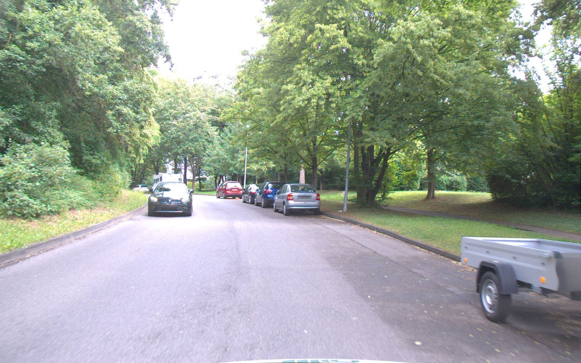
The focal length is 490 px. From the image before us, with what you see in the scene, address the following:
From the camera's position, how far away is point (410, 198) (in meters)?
36.7

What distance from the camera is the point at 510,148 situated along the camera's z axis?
70.8 feet

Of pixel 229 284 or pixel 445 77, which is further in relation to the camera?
pixel 445 77

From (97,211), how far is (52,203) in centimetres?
443

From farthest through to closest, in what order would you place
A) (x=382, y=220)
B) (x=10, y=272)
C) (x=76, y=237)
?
(x=382, y=220) > (x=76, y=237) > (x=10, y=272)

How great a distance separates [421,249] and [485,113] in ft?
30.8

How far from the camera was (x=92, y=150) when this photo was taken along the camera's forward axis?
26136 mm

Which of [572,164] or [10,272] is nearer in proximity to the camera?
[10,272]

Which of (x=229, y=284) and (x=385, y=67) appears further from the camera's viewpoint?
(x=385, y=67)

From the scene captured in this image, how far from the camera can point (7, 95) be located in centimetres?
1521

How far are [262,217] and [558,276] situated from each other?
17204 mm

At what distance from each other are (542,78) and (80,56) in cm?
1960

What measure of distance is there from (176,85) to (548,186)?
2164 inches

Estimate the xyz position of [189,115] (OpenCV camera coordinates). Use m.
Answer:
(-14.28, -8.17, 65.86)

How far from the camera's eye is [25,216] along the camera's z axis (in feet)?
42.1

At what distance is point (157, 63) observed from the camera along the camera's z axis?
2022cm

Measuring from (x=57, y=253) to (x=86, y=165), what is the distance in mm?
19575

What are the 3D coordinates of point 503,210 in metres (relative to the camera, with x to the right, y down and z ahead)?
(10.44, 1.55, 24.49)

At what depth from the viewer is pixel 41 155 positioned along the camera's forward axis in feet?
44.7

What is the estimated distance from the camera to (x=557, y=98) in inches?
889

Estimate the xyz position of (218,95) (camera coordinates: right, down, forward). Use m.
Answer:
(-12.29, -12.81, 78.75)

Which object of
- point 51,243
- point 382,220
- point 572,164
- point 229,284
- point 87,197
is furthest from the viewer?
point 572,164

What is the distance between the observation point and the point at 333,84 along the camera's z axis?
65.5 ft
